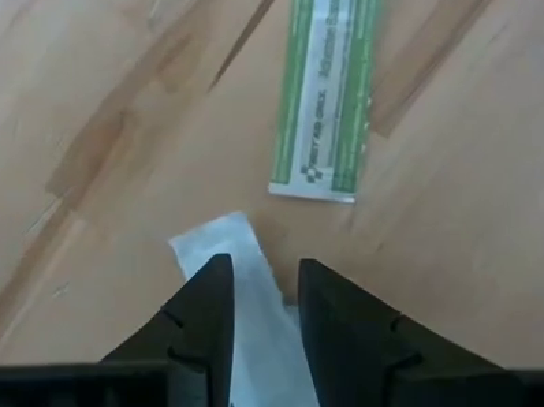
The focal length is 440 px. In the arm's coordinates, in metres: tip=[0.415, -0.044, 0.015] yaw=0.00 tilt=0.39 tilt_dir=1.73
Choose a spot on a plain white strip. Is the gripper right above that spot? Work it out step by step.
Plain white strip: at (257, 298)
Where the gripper would land: (269, 274)
Offset right in the image ~ -0.003 m
Offset up in the image ~ -0.006 m
Image right, in the arm's axes = (cos(yaw), sin(yaw)) = (cos(0.00), sin(0.00)) = (1.000, 0.000)
Image up, in the arm's axes = (-sin(yaw), cos(yaw)) = (0.000, 1.000)
Move = offset right * image right + offset up * image up = -0.003 * (1.000, 0.000) + (-0.006) * (0.000, 1.000) = (-0.003, -0.006) m
New position = tip + move = (0.415, -0.044) + (-0.003, -0.006) = (0.412, -0.050) m
Length of the move = sqrt((-0.003)**2 + (-0.006)**2) = 0.007 m
Lined up (within 0.02 m)? 0.007 < 0.02, so yes
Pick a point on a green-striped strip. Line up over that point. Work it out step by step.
Green-striped strip: at (328, 79)
Where the gripper would land: (269, 274)
Offset right in the image ~ 0.015 m
Offset up in the image ~ 0.049 m
Image right, in the arm's axes = (cos(yaw), sin(yaw)) = (cos(0.00), sin(0.00)) = (1.000, 0.000)
Image up, in the arm's axes = (-sin(yaw), cos(yaw)) = (0.000, 1.000)
Move = offset right * image right + offset up * image up = 0.015 * (1.000, 0.000) + 0.049 * (0.000, 1.000) = (0.015, 0.049) m
New position = tip + move = (0.415, -0.044) + (0.015, 0.049) = (0.430, 0.005) m
Length of the move = sqrt(0.015**2 + 0.049**2) = 0.051 m
Lined up to begin with (within 0.02 m)? 0.051 >= 0.02, so no
